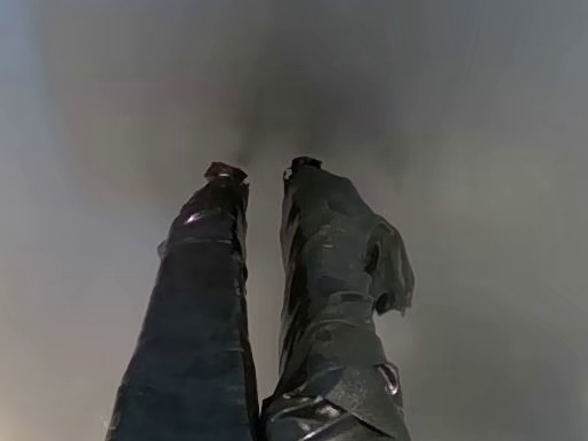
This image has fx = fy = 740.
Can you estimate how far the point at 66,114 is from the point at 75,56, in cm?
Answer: 2.2 cm
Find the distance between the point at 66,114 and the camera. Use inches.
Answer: 9.6 in
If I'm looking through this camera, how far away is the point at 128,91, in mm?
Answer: 239 mm
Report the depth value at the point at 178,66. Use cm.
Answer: 23.3 cm
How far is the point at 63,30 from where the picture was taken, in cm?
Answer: 22.3 cm
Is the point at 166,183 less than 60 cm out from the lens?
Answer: yes
